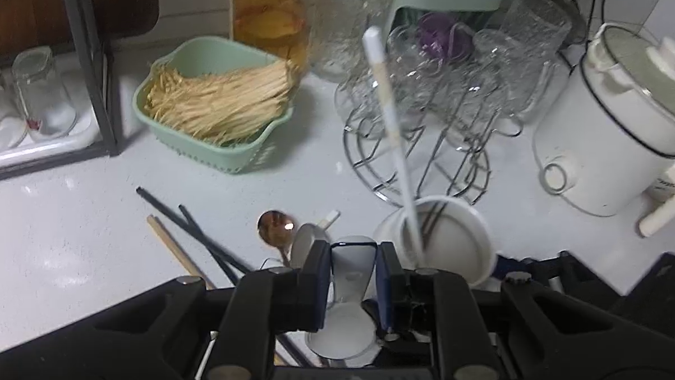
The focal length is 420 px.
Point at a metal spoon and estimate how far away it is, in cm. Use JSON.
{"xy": [275, 225], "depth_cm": 34.7}
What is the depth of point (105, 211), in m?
0.34
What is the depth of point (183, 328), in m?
0.07
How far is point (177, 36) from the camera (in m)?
0.50
